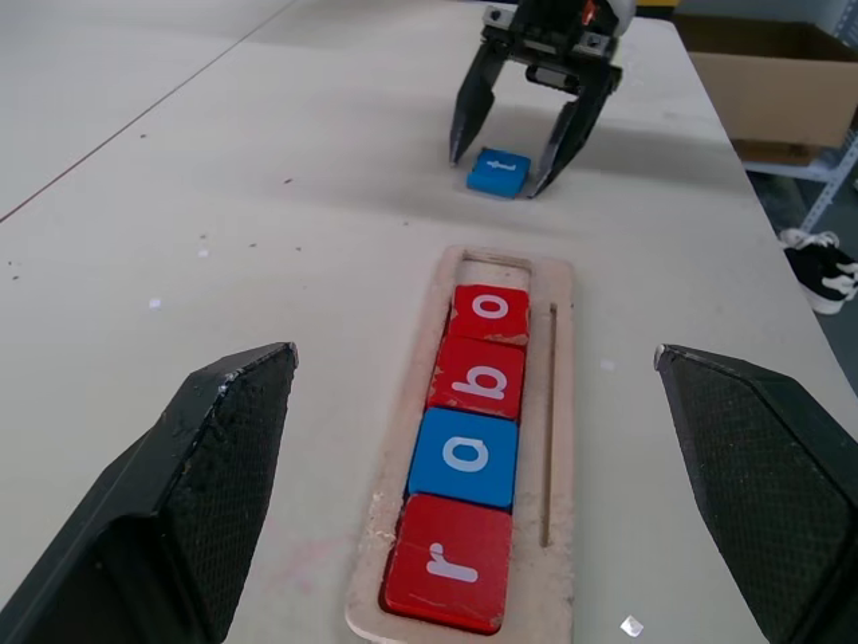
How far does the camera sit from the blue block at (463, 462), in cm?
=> Around 16.4 cm
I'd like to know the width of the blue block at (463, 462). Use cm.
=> Around 3.1 cm
